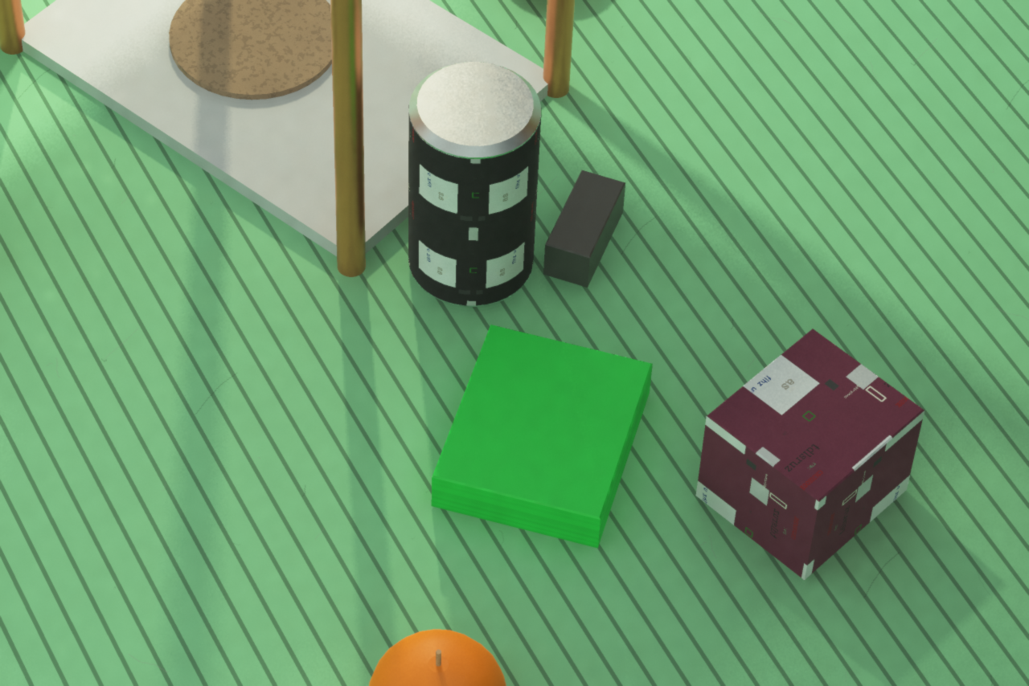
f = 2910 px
Q: From this vantage point, how far off is the can at (473, 182), in metres?
A: 1.44
Q: Camera-to-box at (808, 453) range, in metres?
A: 1.38
Q: From this vantage point, how far off is the point at (489, 486), in metres?
A: 1.41
Q: Please tell me the depth of the coaster at (252, 45) as seen from the camera. (in metres)
A: 1.62
Q: How far back from the lens is the block at (584, 228), in metres?
A: 1.52
Q: the depth at the point at (474, 159), in metres?
A: 1.43
Q: From this vantage point, how far off is the point at (474, 283), in metres?
A: 1.50
Q: What is the direct line distance between the block at (584, 228) and the box at (808, 453), in metres?
A: 0.21
